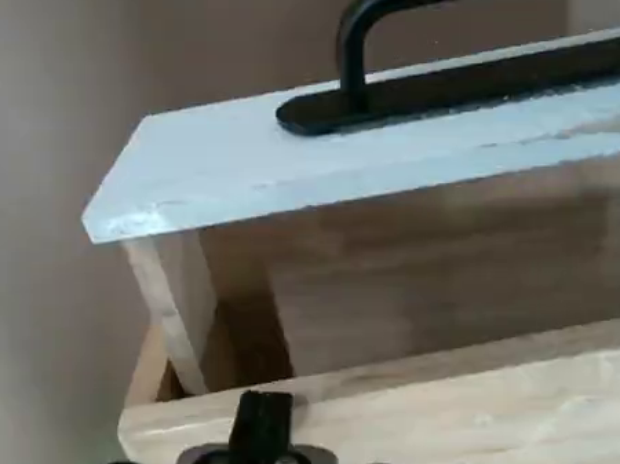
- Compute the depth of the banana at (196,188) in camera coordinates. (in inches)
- I don't see the banana anywhere in the frame.
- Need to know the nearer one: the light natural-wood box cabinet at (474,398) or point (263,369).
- That would be the light natural-wood box cabinet at (474,398).
